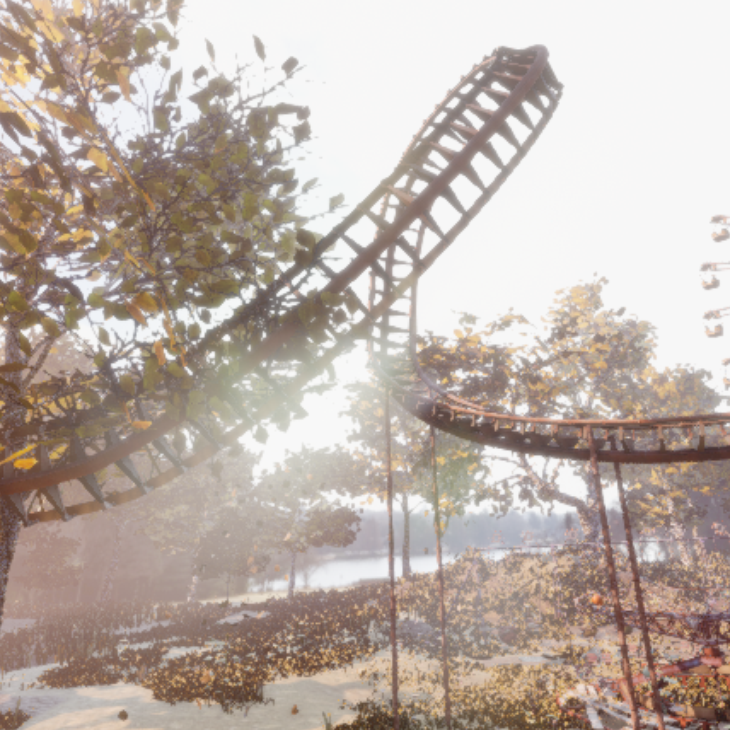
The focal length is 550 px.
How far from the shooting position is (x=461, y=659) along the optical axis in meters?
32.9

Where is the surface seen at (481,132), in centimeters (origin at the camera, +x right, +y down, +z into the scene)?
(299, -592, 1325)

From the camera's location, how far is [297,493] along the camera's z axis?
74730 mm

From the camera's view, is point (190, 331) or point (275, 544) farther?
point (275, 544)

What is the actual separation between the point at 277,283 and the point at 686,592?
2034 inches

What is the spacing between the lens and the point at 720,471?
245 ft

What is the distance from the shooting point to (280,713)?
22388mm

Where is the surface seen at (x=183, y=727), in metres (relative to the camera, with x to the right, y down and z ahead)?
(-6.38, 12.93, 21.17)

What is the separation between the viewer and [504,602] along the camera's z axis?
160 feet

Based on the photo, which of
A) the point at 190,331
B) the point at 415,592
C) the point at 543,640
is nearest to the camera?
the point at 190,331

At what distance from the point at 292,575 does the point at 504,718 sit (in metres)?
58.9

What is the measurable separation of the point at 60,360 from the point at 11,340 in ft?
241

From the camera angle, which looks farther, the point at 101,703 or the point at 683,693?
the point at 101,703

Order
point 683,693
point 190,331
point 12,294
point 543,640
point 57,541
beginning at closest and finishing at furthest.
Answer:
point 12,294 < point 190,331 < point 683,693 < point 543,640 < point 57,541

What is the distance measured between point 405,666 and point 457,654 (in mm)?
7636

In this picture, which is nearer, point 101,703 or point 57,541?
point 101,703

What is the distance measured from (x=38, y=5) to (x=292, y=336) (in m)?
13.3

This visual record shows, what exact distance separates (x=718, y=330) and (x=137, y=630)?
60.2m

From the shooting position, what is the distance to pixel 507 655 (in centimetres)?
3441

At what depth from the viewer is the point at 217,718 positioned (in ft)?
72.0

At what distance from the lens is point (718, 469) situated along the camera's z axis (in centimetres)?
7473

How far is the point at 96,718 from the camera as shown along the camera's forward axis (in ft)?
75.6

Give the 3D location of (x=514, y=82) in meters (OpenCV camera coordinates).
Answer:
(4.23, -7.97, 14.55)
